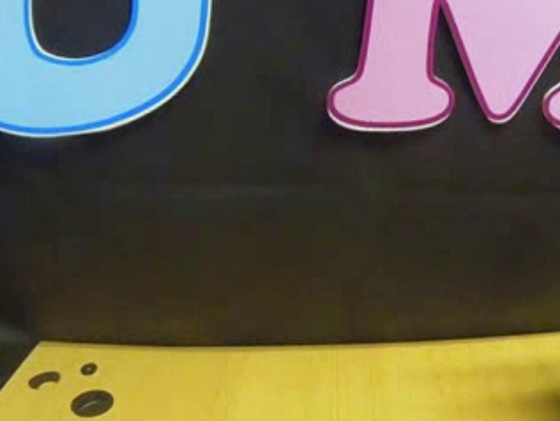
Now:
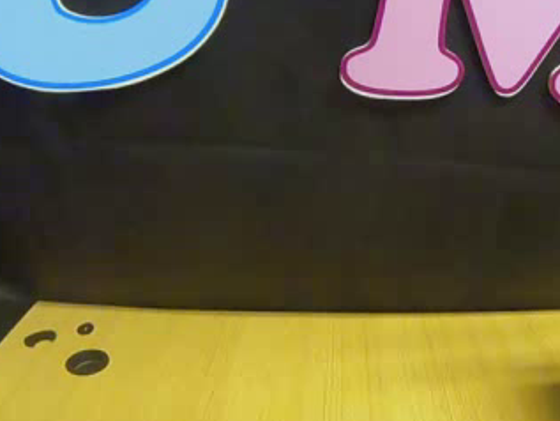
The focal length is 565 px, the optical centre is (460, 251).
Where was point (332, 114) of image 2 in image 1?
[323, 147]
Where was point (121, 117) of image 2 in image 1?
[108, 159]
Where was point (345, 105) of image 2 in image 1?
[335, 138]
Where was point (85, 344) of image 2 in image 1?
[89, 384]
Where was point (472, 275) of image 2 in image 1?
[475, 301]
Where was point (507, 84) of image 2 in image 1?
[500, 109]
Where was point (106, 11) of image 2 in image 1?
[85, 52]
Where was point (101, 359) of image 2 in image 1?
[106, 400]
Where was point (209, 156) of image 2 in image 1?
[201, 194]
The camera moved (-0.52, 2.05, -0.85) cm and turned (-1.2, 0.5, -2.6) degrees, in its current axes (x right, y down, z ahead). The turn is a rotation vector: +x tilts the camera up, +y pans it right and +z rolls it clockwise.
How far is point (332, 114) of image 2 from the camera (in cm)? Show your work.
Same point in image 1: (323, 147)
Lens distortion: too large to triangulate
Depth by eye ≈ 51.3 cm
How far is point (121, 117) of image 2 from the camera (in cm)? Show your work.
Same point in image 1: (108, 159)
Lens distortion: too large to triangulate
Depth by eye ≈ 46.3 cm
